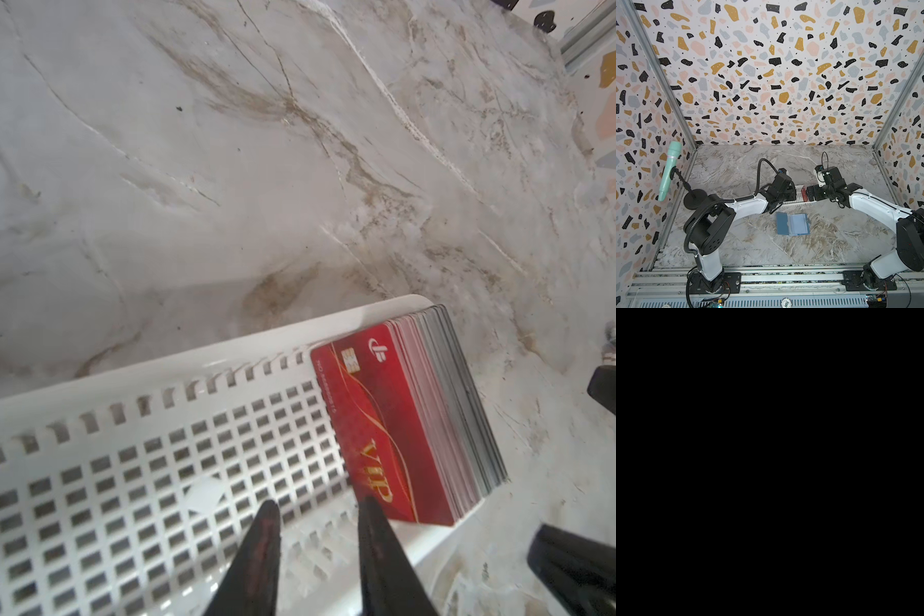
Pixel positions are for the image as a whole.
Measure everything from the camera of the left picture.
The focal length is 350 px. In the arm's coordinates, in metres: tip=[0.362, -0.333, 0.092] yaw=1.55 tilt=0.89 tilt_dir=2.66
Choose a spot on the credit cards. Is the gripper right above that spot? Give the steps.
Credit cards: pixel (387, 427)
Going straight down, the gripper lands at: (235, 490)
Offset right in the picture ≈ 0.059 m
Offset up in the picture ≈ 0.025 m
Picture right, in the arm's axes = (cos(yaw), sin(yaw)) = (cos(1.55), sin(1.55)) = (0.021, 1.000)
Picture up, in the arm's axes = (-sin(yaw), cos(yaw)) = (-1.000, 0.021)
Move = offset right × picture right + offset up × picture up = 0.059 × (0.021, 1.000) + 0.025 × (-1.000, 0.021) = (-0.024, 0.060) m
New position = tip + move = (0.362, -0.333) + (-0.024, 0.060) = (0.338, -0.273) m
Distance to move = √((-0.024)² + 0.060²) = 0.065 m
Lined up (within 0.02 m)? 0.065 ≥ 0.02, so no
